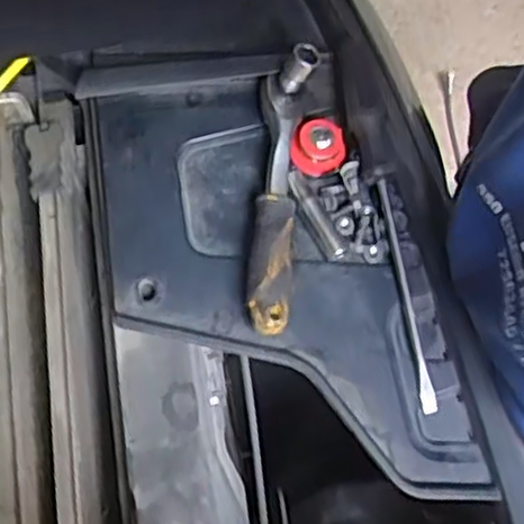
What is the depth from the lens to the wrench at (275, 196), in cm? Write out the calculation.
Edge pixels: (295, 45), (260, 334)
Real size across the line of sight ≈ 18.2 cm
Size in the image = √((295 - 260)² + (334 - 45)²) = 291 px
Focal length ≈ 790 px
Distance = focal length · real size / size in the image = 790 · 18.2 / 291 = 49.4 cm
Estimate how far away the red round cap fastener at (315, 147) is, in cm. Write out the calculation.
Edge pixels: (318, 117), (318, 177)
Real size across the line of sight ≈ 4.0 cm
Size in the image = 177 - 117 = 60 px
Distance = focal length · real size / size in the image = 790 · 4.0 / 60 = 52.7 cm
